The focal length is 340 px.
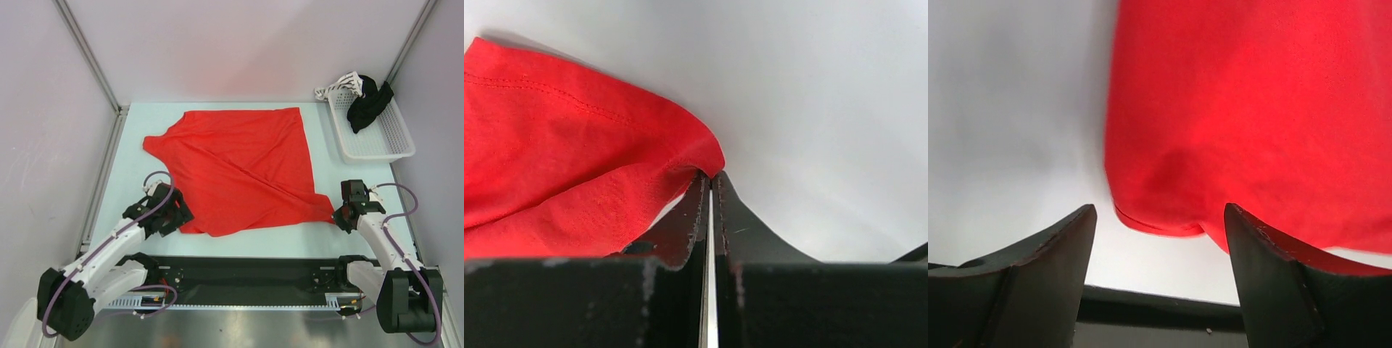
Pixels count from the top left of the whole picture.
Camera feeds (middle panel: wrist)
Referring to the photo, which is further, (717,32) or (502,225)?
(502,225)

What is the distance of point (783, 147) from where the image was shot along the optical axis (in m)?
0.158

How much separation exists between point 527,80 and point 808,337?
15.5 cm

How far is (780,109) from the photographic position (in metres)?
0.150

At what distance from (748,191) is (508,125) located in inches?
4.65

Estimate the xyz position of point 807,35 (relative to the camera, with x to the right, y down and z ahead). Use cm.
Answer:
(4.5, -5.6, 13.5)

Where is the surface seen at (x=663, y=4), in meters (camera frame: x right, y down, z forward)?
(-0.013, -0.070, 0.140)

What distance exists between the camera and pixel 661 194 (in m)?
0.168

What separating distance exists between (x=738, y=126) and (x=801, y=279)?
129mm

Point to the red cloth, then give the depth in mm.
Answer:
[562,162], 165 mm

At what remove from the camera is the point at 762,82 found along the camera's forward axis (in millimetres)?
146

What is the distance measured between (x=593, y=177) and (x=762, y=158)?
8.4cm

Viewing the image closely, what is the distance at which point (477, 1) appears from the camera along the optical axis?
15.4 centimetres

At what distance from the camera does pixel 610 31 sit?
0.486 feet

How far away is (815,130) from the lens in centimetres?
15.1

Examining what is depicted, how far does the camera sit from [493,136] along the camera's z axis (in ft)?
0.527

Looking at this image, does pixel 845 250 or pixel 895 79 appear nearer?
pixel 895 79
